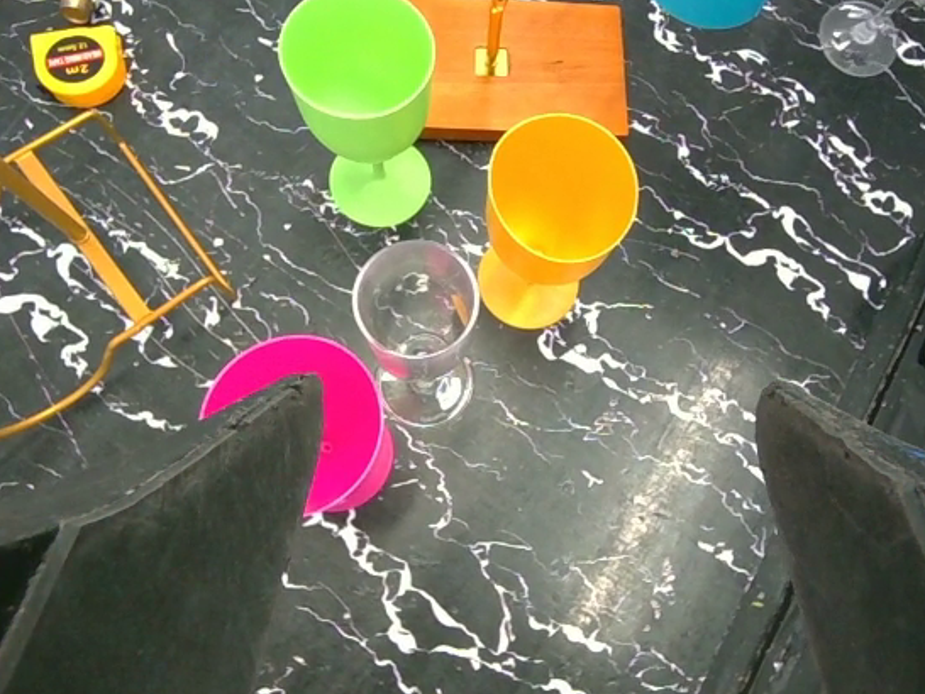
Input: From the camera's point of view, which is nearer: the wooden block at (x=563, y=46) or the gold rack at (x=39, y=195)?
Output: the gold rack
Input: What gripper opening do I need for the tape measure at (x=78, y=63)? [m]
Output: 0.059 m
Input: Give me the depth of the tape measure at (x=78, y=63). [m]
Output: 0.523 m
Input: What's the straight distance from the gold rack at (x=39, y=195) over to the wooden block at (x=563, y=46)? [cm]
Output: 37.5 cm
